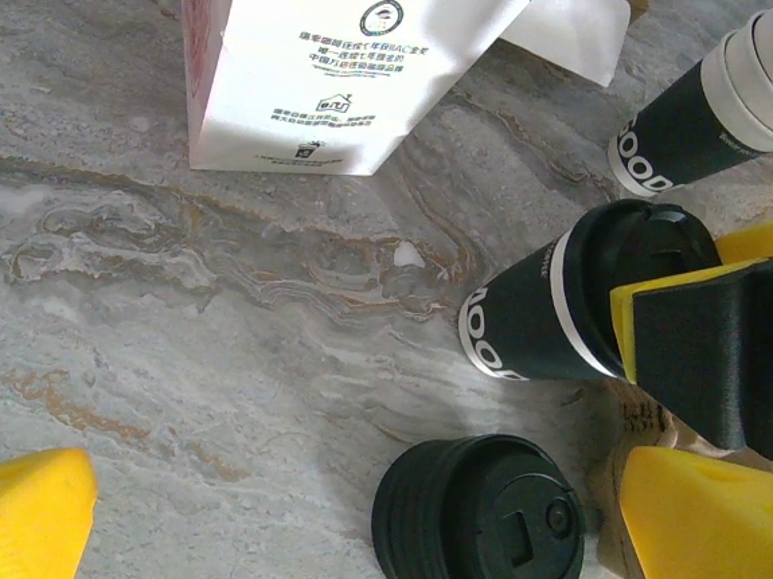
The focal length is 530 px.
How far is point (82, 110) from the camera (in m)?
0.295
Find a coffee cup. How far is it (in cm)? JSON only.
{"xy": [538, 321], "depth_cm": 25.2}
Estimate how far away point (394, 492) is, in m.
0.274
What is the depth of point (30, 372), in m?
0.250
